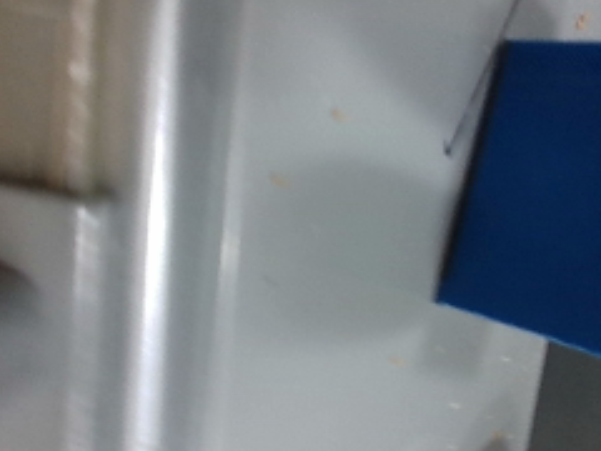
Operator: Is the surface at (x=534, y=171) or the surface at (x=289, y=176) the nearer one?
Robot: The surface at (x=289, y=176)
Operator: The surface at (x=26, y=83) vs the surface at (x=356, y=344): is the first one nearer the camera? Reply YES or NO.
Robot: YES
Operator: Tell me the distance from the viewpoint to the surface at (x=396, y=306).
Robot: About 125 millimetres
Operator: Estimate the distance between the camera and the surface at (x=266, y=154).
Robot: About 86 millimetres
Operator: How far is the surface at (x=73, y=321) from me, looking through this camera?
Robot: About 78 millimetres
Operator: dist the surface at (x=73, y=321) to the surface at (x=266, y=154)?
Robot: About 27 millimetres
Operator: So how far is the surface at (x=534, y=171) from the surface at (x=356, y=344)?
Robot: About 45 millimetres
